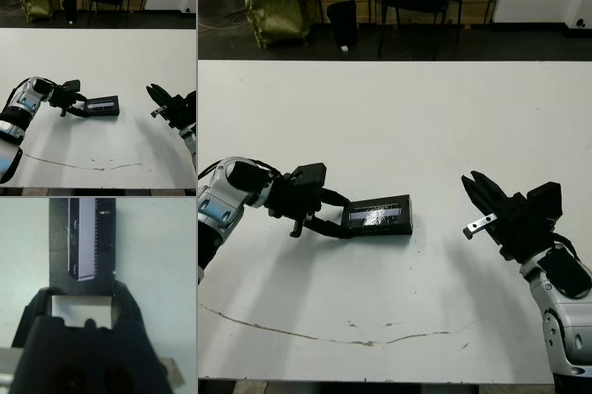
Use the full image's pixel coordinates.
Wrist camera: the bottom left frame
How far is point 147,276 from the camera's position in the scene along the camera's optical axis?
0.404ft

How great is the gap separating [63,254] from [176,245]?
112 mm

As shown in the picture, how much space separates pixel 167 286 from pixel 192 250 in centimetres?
4.7

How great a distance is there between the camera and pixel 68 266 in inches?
3.87

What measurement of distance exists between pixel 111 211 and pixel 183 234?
0.082 meters

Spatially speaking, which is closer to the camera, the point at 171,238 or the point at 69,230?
the point at 69,230

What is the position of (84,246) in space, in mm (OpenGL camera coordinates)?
(-11, 40, -98)

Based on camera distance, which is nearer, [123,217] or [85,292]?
[85,292]

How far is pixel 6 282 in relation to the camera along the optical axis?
0.118 metres

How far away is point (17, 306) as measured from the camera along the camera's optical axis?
113 mm

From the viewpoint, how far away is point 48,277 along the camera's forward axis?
0.404 feet

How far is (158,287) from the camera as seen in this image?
0.398 feet

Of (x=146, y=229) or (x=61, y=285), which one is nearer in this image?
(x=61, y=285)

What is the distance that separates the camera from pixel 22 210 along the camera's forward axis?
0.445 ft

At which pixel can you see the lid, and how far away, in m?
[81, 238], 0.098 m

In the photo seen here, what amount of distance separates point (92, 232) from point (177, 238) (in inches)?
3.56

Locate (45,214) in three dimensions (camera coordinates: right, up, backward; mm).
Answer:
(-62, 97, -136)

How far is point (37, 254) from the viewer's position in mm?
125
